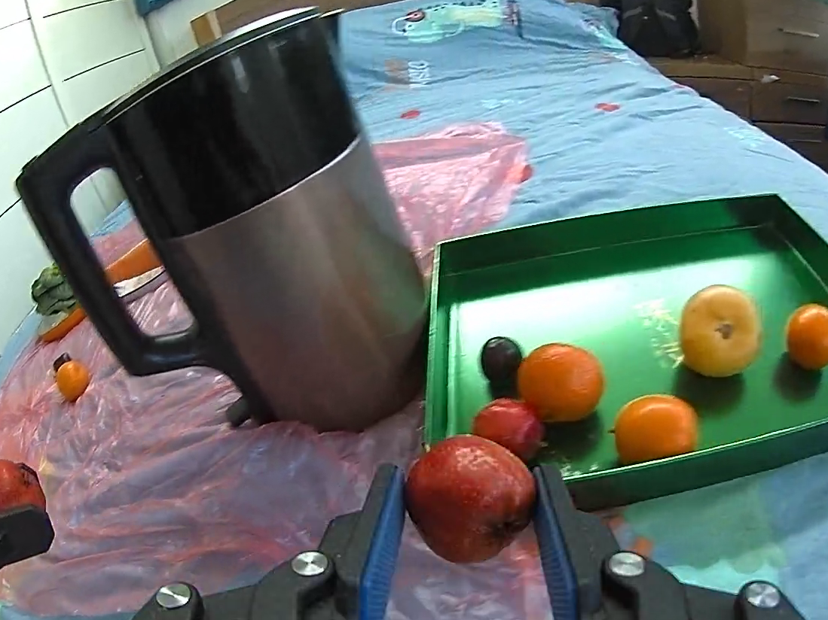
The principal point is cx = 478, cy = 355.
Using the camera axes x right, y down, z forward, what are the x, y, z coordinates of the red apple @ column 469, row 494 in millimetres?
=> (1, 33, 106)
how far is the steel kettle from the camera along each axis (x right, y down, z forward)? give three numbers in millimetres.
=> (-97, -85, 173)
